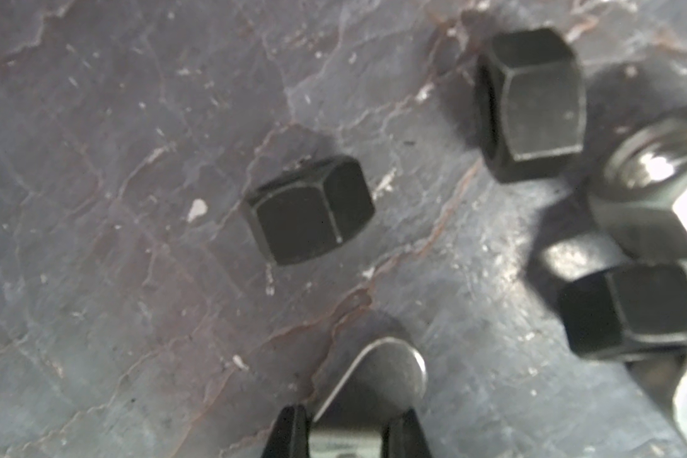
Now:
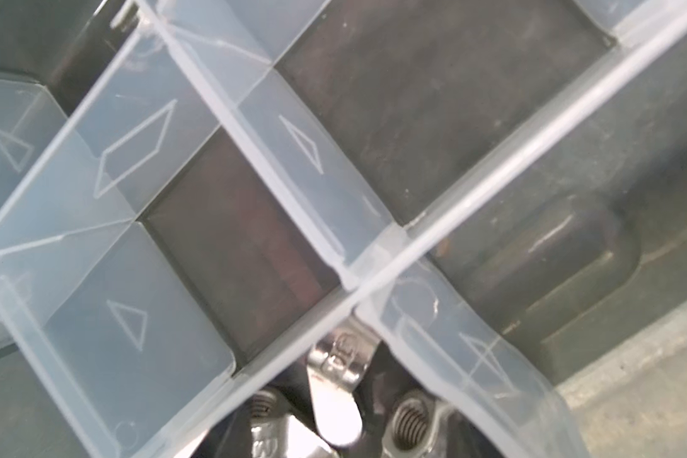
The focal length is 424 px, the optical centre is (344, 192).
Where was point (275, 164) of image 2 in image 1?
out of view
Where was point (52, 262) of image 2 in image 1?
out of view
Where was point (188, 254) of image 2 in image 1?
out of view
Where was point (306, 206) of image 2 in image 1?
out of view
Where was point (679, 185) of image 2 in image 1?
out of view
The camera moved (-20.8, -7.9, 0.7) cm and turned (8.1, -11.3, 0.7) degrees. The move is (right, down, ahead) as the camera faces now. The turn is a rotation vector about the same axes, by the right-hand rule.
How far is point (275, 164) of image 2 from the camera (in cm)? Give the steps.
Match in image 1: out of view, so can't triangulate
Depth ≈ 8.1 cm
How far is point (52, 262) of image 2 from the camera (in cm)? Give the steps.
Match in image 1: out of view, so can't triangulate
Depth ≈ 11.5 cm
